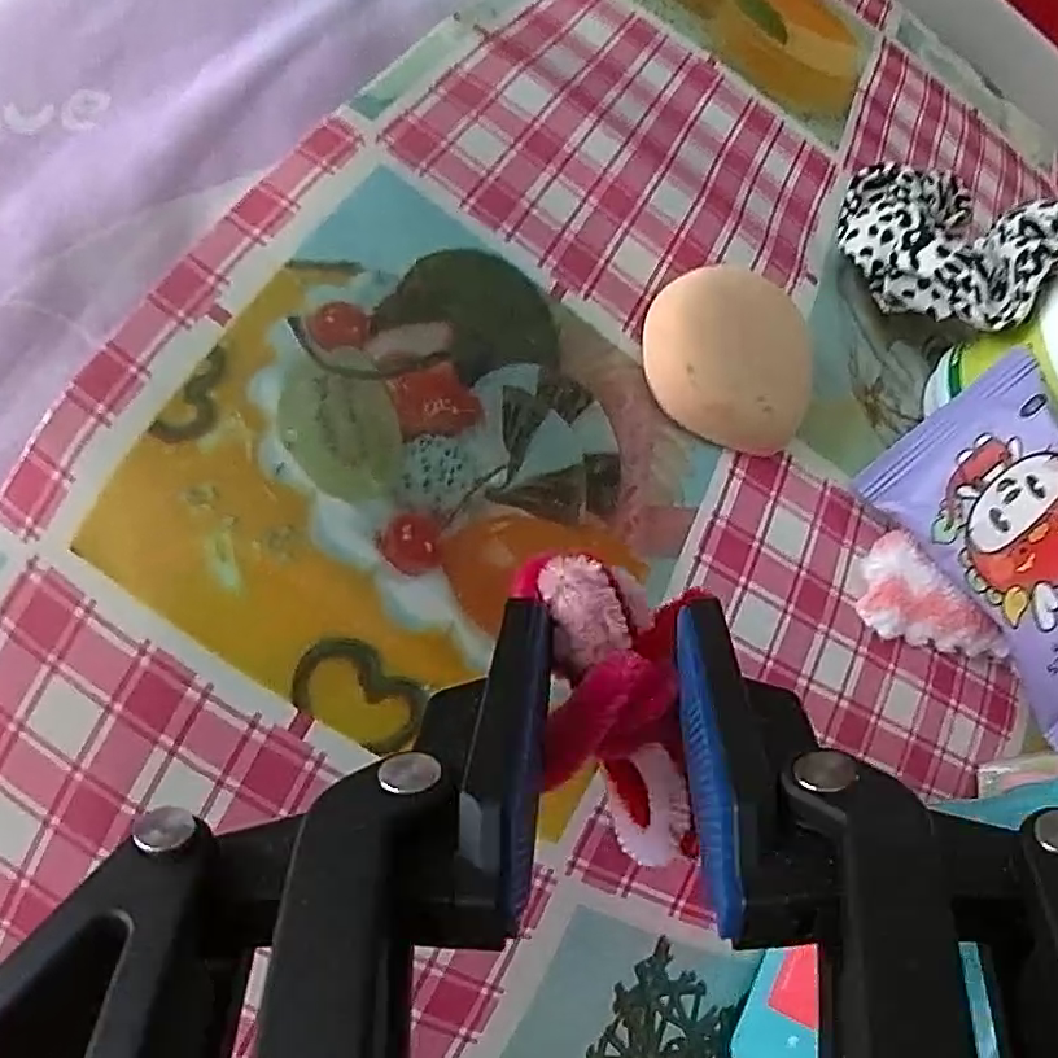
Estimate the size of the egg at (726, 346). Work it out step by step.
True size ≈ 4.9 cm
Edge pixels: (726, 265), (726, 449)
Apparent size = 449 - 265 = 184 px
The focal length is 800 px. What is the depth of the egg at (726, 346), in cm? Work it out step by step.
Depth = focal length * true size / apparent size = 800 * 4.9 / 184 = 21.3 cm
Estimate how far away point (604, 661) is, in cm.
10.8
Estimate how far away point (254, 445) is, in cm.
14.8
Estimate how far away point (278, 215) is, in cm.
16.9
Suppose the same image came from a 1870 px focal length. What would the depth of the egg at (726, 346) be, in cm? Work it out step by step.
Depth = focal length * true size / apparent size = 1870 * 4.9 / 184 = 49.8 cm
